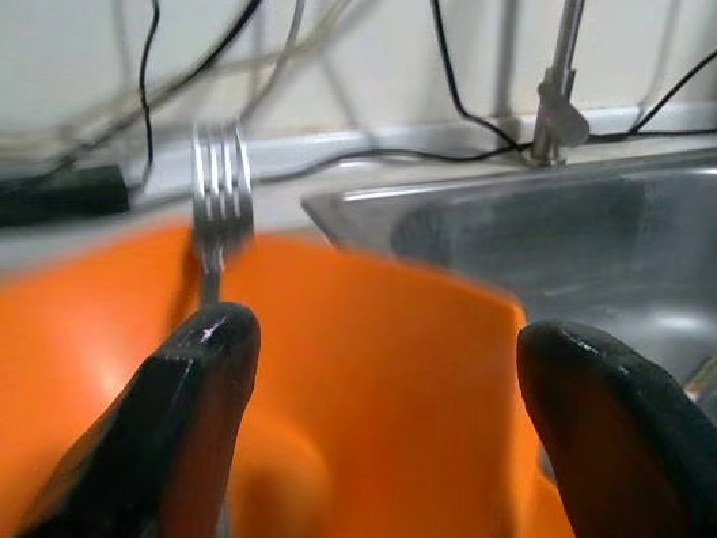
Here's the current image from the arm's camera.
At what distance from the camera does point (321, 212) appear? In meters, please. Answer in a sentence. Point (321, 212) lies at roughly 0.439m from the camera.
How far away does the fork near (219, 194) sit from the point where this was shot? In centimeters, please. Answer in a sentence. The fork near (219, 194) lies at roughly 23.3cm from the camera.
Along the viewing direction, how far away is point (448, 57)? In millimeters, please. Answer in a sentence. Seen from the camera, point (448, 57) lies at a depth of 542mm.
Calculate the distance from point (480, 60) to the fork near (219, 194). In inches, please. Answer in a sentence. The actual distance between point (480, 60) and the fork near (219, 194) is close to 16.5in.
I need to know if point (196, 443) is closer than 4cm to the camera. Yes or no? No.
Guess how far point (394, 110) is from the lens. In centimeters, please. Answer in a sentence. The z-distance from the camera to point (394, 110) is 55.6cm.
